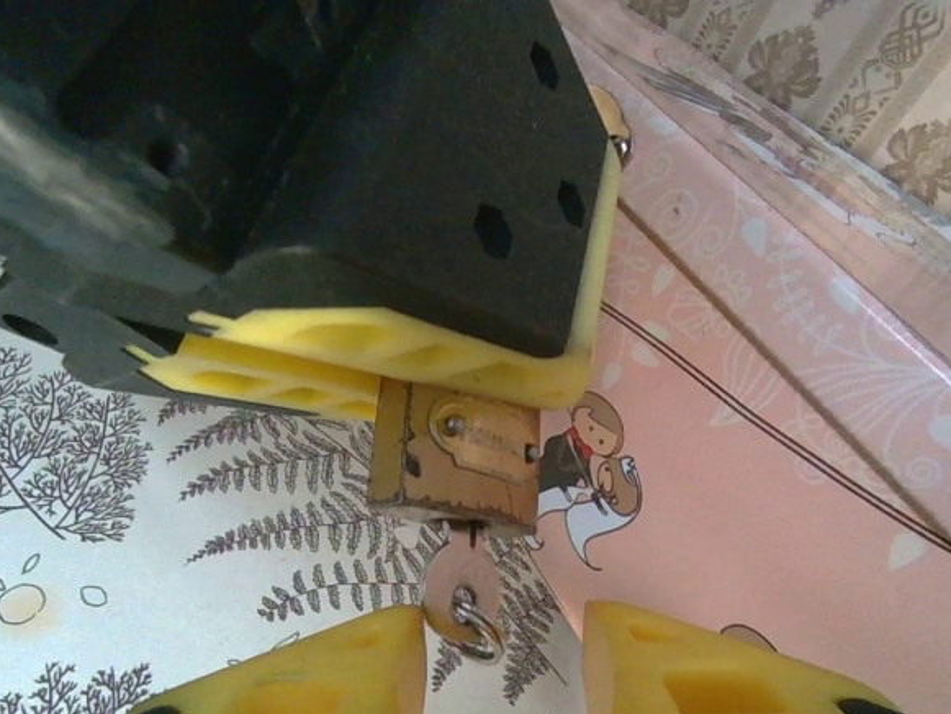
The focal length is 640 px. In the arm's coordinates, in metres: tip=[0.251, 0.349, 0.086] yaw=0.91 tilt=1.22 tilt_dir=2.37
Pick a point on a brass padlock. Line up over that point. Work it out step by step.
Brass padlock: at (460, 467)
Where the gripper would land: (497, 647)
Error right in the image: about -0.012 m
Error up in the image: about 0.015 m
Image right, in the arm's axes = (cos(yaw), sin(yaw)) = (cos(0.91), sin(0.91)) = (0.614, 0.790)
Image up, in the arm's axes = (-sin(yaw), cos(yaw)) = (-0.790, 0.614)
Move = error right * image right + error up * image up = -0.012 * (0.614, 0.790) + 0.015 * (-0.790, 0.614) = (-0.019, 0.000) m
Target = tip + move = (0.251, 0.349) + (-0.019, 0.000) = (0.232, 0.349) m
Distance to move = sqrt((-0.019)^2 + 0.000^2) = 0.019 m
Lined up to begin with (within 0.02 m)? 0.019 < 0.02, so yes
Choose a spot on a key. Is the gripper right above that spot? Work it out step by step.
Key: at (455, 591)
Where the gripper would land: (497, 647)
Error right in the image: about -0.008 m
Error up in the image: about 0.005 m
Image right, in the arm's axes = (cos(yaw), sin(yaw)) = (cos(0.91), sin(0.91)) = (0.614, 0.790)
Image up, in the arm's axes = (-sin(yaw), cos(yaw)) = (-0.790, 0.614)
Move = error right * image right + error up * image up = -0.008 * (0.614, 0.790) + 0.005 * (-0.790, 0.614) = (-0.009, -0.003) m
Target = tip + move = (0.251, 0.349) + (-0.009, -0.003) = (0.242, 0.346) m
Distance to move = sqrt((-0.009)^2 + (-0.003)^2) = 0.009 m
Lined up (within 0.02 m)? 0.009 < 0.02, so yes
